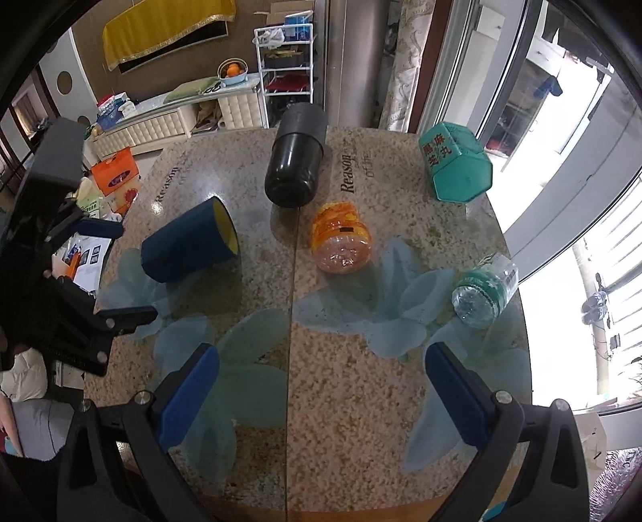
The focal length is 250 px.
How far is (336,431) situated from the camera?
0.216 meters

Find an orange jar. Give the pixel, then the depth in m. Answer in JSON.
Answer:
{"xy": [341, 241], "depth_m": 0.238}

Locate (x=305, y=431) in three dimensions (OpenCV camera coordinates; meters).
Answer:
(-0.019, 0.161, 0.216)

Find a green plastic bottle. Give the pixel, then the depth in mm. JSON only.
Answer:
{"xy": [485, 293], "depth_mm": 215}

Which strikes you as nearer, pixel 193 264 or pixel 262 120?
pixel 193 264

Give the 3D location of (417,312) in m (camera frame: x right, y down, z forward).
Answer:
(0.110, 0.045, 0.272)

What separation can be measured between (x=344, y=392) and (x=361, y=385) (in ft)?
0.061

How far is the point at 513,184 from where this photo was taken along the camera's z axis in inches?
57.82

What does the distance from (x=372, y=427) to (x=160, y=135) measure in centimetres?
219.1

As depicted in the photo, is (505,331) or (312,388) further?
(505,331)

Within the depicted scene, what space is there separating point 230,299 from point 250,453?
179 mm

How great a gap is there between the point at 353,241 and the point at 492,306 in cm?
16.3

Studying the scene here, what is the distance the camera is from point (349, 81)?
3.742 ft

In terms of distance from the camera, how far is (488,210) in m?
0.344

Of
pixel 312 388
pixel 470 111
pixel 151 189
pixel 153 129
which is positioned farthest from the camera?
pixel 153 129

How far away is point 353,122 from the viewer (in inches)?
55.39

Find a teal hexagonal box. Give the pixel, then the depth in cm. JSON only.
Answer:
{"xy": [453, 164], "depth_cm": 27.5}

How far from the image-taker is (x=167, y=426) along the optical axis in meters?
0.059

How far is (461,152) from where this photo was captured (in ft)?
0.852

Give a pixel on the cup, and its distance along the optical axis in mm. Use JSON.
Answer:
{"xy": [188, 241], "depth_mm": 238}

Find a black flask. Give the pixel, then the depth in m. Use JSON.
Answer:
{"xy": [297, 160], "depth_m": 0.283}

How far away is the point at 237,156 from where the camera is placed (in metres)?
0.382
